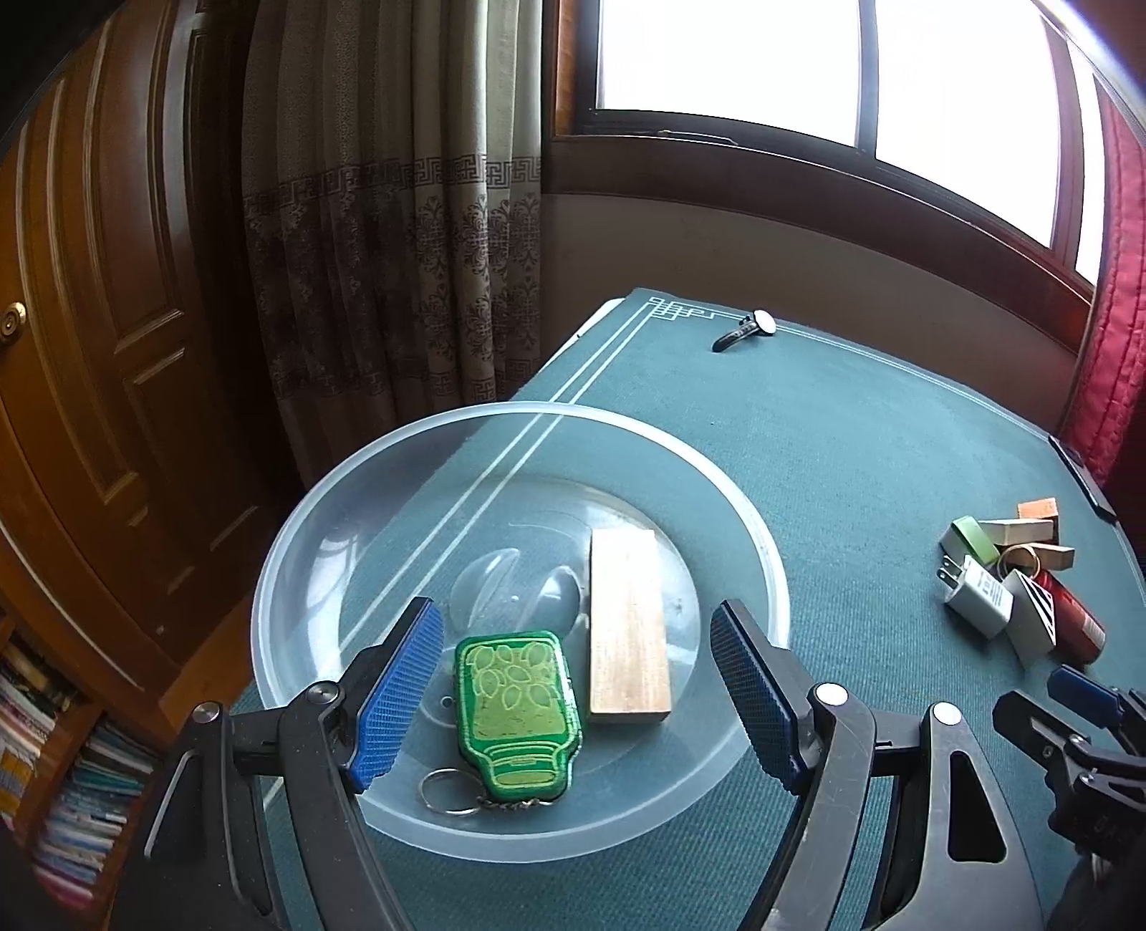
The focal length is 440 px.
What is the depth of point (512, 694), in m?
0.137
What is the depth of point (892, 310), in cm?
53.9
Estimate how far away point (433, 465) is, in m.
0.251
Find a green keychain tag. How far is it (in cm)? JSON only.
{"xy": [519, 725], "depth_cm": 12.8}
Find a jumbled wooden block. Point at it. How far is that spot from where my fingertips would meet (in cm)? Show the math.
Where the fingertips would meet: at (572, 598), depth ~ 13.1 cm
Jumbled wooden block: at (627, 615), depth ~ 17.1 cm
Forward = object depth - fingertip depth = 17.1 - 13.1 = 4.0 cm
Right of the fingertips ~ 2.2 cm
Down from the fingertips ~ 1.8 cm
Distance = sqrt(forward**2 + right**2 + down**2) = sqrt(4.0**2 + 2.2**2 + 1.8**2) = 4.9 cm
